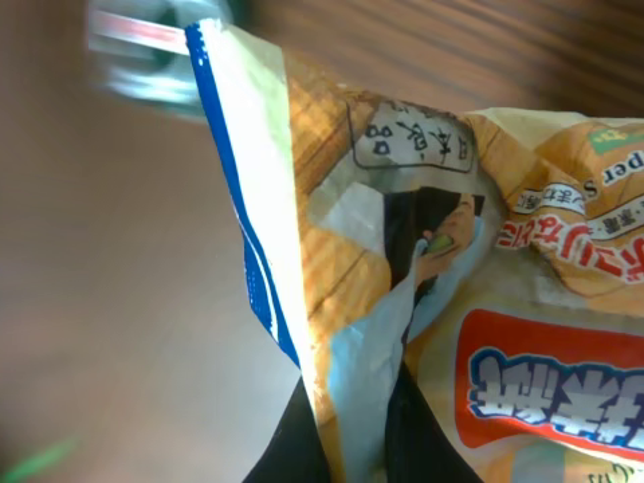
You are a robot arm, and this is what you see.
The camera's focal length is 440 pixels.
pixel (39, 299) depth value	300 millimetres
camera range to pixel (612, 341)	88 millimetres
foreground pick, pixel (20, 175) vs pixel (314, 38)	Pixel (314, 38)
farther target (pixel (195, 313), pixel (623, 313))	Pixel (195, 313)
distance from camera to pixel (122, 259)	257 millimetres
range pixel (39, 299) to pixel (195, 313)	136 millimetres
